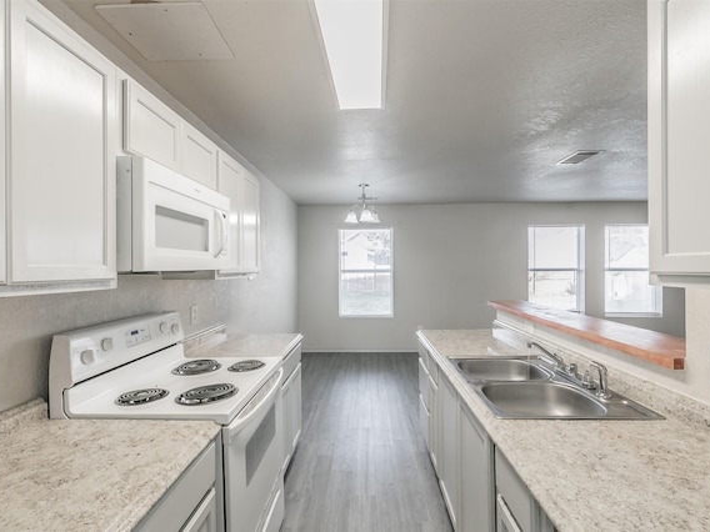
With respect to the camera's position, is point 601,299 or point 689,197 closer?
point 689,197

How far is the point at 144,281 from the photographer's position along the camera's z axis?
2010 mm

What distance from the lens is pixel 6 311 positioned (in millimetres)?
1208

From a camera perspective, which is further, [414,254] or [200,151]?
[414,254]

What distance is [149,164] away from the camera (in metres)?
1.30

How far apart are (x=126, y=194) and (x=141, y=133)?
28cm

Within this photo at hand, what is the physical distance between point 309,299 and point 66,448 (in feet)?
16.6

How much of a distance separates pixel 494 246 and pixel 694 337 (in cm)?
506

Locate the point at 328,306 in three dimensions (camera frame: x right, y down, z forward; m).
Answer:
(-0.44, 0.67, 6.14)

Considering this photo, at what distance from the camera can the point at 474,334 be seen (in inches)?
120

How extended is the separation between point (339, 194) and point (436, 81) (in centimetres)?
319

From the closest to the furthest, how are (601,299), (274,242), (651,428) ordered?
1. (651,428)
2. (274,242)
3. (601,299)

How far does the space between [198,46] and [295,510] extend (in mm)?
2506

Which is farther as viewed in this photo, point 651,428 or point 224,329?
point 224,329

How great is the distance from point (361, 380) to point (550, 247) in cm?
388

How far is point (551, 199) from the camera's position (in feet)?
18.9

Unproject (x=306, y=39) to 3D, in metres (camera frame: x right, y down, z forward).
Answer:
(-0.21, -1.00, 1.65)

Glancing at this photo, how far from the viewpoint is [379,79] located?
6.63ft

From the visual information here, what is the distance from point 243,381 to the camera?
5.64 ft

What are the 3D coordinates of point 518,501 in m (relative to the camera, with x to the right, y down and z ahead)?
(0.47, 0.68, 1.08)

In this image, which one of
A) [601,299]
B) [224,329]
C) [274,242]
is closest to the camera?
[224,329]

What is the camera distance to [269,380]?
187 cm

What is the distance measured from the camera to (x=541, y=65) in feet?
6.32
